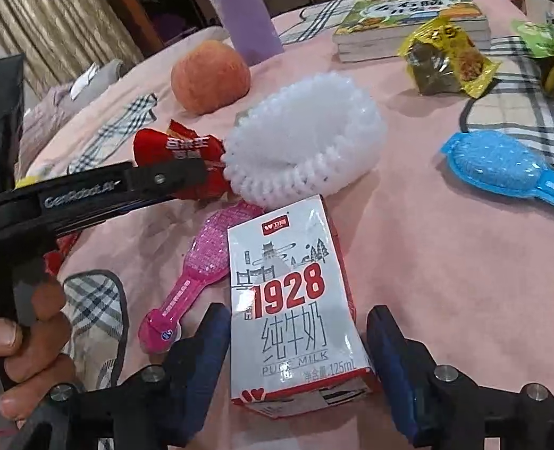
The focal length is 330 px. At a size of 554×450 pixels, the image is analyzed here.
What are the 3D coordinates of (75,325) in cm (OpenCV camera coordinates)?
(-15.2, 7.5, 20.4)

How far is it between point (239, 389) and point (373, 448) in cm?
5.2

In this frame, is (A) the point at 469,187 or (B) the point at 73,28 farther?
(B) the point at 73,28

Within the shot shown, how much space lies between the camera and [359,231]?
16.0 centimetres

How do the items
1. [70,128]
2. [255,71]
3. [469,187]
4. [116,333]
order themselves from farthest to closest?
1. [70,128]
2. [255,71]
3. [116,333]
4. [469,187]

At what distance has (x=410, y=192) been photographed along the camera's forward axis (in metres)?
0.162

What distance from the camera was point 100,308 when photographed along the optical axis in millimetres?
209

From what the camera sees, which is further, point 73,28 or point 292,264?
point 73,28

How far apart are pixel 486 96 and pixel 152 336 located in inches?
10.44

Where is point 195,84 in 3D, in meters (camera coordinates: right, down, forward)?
(-0.091, -0.154, 0.329)

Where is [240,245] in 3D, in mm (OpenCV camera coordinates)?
(-17, 9, 148)

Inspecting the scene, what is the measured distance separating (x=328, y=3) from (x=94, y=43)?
93.08 inches

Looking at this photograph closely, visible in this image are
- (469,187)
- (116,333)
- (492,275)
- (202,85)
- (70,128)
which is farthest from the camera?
(70,128)

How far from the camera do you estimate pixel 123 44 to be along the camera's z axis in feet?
6.697

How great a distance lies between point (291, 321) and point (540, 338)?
9.7 cm

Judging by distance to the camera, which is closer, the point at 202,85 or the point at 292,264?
the point at 292,264

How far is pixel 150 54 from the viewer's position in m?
2.279

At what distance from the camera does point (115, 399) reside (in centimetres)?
6.9

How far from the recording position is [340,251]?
5.28 inches

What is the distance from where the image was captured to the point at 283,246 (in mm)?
136

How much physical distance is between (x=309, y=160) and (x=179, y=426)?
12.1cm

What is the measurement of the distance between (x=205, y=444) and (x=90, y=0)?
2.765 meters

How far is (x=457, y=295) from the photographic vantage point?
11.6 centimetres
